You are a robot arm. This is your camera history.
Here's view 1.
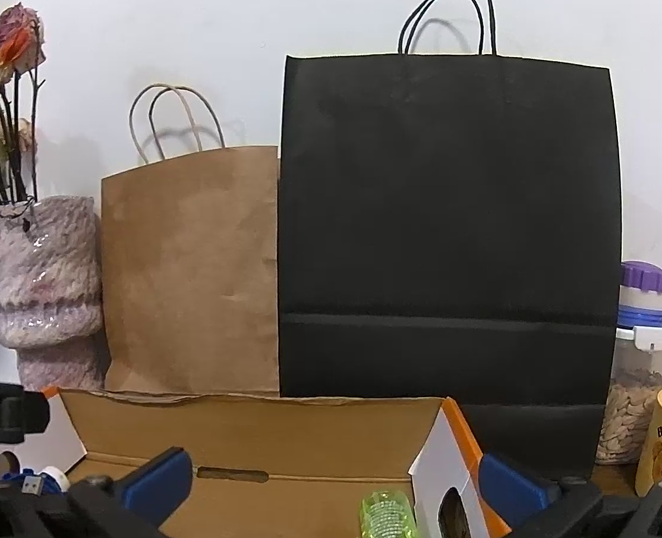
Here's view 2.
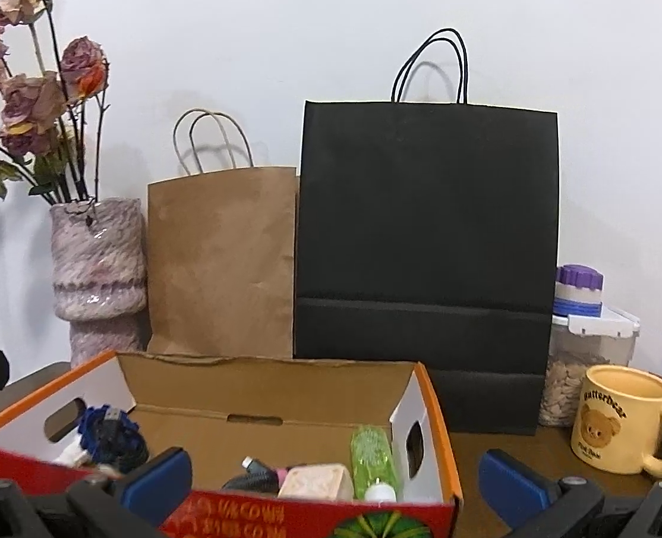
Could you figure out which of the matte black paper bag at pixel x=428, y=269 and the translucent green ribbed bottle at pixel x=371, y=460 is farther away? the matte black paper bag
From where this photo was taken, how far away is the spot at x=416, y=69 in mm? 501 millimeters
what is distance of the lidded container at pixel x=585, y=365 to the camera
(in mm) 393 millimeters
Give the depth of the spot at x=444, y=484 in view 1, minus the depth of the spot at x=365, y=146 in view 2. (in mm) -187 millimeters
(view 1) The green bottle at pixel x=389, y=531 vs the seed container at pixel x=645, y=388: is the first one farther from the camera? no
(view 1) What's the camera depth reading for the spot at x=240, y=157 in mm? 380 millimeters
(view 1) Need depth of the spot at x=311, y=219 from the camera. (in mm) 316 millimeters
